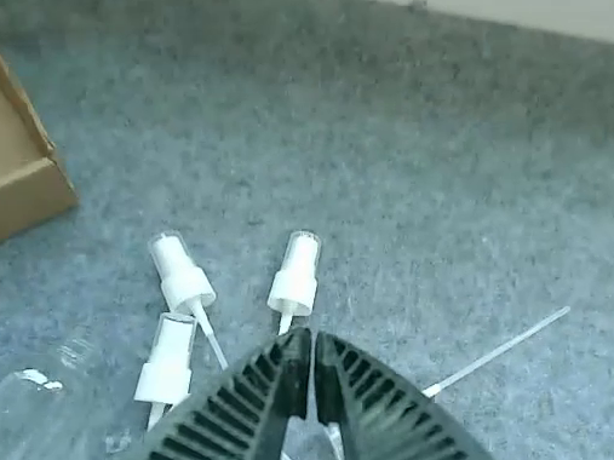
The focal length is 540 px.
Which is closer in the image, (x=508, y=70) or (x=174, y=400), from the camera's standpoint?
(x=174, y=400)

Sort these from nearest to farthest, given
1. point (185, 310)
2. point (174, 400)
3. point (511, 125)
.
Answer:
point (174, 400) < point (185, 310) < point (511, 125)

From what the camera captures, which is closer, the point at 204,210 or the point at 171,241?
the point at 171,241

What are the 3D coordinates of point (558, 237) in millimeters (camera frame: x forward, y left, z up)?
(310, -148, -5)

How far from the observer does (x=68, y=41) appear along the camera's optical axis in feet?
1.246

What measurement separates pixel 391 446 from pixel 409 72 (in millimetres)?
326

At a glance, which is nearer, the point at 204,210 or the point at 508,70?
the point at 204,210

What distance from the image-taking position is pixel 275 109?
0.355 m

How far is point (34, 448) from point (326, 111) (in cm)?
24.2

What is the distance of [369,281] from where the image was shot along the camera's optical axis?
0.965 feet

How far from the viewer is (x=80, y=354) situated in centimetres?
27.3

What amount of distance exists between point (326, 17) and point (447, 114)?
0.389 feet

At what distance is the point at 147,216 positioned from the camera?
0.313 meters

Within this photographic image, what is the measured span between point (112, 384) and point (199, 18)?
257mm

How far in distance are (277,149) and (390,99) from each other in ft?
0.281

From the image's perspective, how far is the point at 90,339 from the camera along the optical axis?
0.276 m

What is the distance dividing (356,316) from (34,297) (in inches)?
6.43

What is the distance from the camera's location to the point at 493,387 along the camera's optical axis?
265 millimetres

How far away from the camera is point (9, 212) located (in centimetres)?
28.9

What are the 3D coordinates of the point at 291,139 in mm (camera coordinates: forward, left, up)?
(343, 10, 56)

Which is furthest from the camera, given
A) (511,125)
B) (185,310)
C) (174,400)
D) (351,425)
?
(511,125)

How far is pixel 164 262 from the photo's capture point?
0.920ft

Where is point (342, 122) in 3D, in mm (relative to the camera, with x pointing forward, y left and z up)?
(351, -23, 69)
